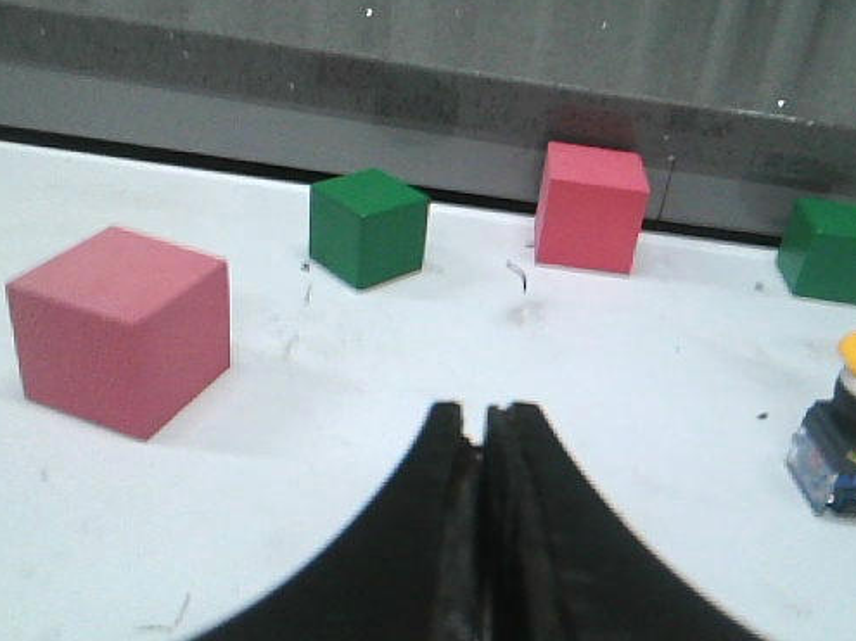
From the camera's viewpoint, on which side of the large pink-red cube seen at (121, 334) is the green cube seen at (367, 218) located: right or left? Right
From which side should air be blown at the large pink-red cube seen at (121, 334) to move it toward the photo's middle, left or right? Left
